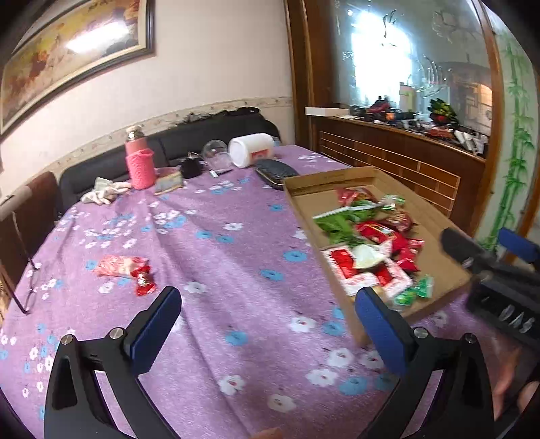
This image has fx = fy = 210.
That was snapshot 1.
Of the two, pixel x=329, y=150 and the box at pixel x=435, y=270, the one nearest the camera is the box at pixel x=435, y=270.
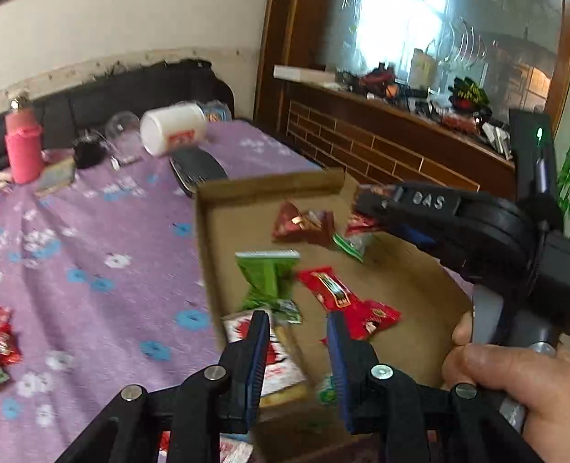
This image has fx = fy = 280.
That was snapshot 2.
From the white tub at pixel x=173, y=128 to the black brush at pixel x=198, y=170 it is 0.151 meters.
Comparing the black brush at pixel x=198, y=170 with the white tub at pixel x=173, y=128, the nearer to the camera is the black brush.
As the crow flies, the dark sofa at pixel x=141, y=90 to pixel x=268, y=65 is 0.738 meters.
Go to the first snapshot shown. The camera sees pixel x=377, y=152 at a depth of 0.909 meters.
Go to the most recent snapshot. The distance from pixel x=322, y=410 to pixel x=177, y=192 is 0.333 meters.
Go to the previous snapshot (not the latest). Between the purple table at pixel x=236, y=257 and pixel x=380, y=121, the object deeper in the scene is pixel x=380, y=121.
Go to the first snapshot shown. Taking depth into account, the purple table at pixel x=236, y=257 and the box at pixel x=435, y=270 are 0.260 meters apart.
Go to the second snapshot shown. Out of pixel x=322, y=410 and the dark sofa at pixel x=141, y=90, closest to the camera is pixel x=322, y=410.
